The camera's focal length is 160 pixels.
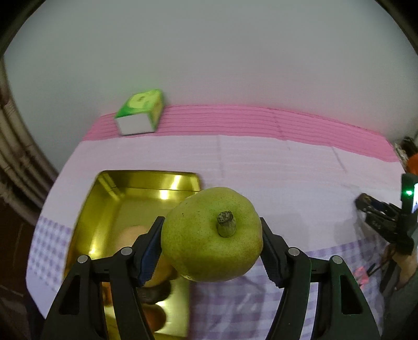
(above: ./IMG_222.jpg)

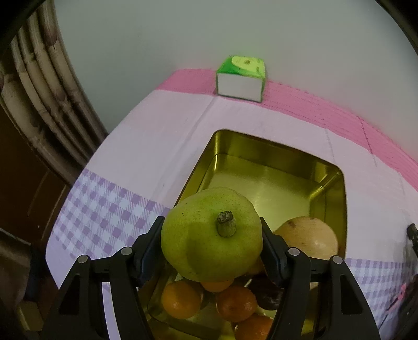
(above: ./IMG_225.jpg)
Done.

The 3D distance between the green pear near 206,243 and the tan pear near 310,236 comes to 0.076m.
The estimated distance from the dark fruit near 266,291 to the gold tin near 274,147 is 0.157m.
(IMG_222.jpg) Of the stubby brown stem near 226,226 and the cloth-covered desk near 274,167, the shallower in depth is the stubby brown stem.
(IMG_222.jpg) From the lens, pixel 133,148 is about 0.325m away.
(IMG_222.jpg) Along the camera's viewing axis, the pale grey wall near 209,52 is 0.312m out.
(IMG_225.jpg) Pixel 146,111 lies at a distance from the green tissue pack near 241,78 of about 0.202m.
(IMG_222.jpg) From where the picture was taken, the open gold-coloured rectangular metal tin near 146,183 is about 0.242m away.
